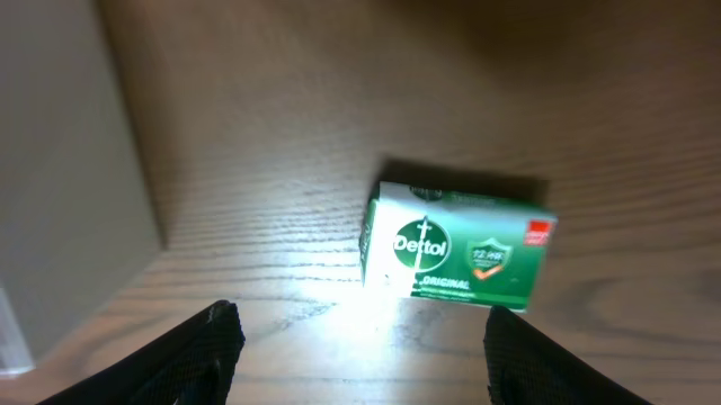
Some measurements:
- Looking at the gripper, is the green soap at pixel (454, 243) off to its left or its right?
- right
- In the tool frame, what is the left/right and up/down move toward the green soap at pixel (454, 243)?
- 1.8 inches right, 0.8 inches down
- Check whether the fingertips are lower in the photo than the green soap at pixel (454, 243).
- yes
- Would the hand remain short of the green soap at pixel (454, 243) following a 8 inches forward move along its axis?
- no
